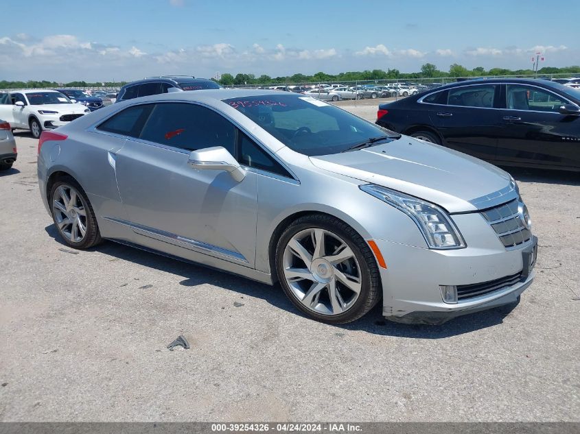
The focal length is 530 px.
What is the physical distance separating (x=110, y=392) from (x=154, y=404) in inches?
11.8

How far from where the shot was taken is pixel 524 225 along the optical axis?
3.66 metres

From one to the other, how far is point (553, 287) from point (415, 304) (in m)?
1.57

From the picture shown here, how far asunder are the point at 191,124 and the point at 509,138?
5.46 m

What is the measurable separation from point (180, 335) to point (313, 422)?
1.28 m

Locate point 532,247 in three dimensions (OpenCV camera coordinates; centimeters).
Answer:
(167, 21, 363)

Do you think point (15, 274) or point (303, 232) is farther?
point (15, 274)

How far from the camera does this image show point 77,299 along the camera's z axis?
422 cm

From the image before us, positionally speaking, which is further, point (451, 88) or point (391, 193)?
point (451, 88)

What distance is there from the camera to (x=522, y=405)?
2.75 m

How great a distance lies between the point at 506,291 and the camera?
11.2 feet

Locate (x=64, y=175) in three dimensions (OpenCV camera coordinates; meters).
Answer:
(-2.23, -0.41, 5.22)

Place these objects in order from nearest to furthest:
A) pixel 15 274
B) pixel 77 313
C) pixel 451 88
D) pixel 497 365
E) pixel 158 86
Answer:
pixel 497 365 < pixel 77 313 < pixel 15 274 < pixel 451 88 < pixel 158 86

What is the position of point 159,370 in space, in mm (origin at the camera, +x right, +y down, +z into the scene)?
(-787, 927, 3182)

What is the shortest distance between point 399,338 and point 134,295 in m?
2.14

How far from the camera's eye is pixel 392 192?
3.40 meters

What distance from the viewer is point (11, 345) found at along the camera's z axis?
354cm

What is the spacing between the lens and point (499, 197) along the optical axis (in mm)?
3561

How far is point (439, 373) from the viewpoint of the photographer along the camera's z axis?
3.07 meters

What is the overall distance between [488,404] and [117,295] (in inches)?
114

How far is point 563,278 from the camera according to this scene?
437cm

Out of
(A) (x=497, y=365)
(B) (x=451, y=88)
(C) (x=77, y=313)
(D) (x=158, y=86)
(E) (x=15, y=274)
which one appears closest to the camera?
(A) (x=497, y=365)

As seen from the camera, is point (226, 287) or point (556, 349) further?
point (226, 287)
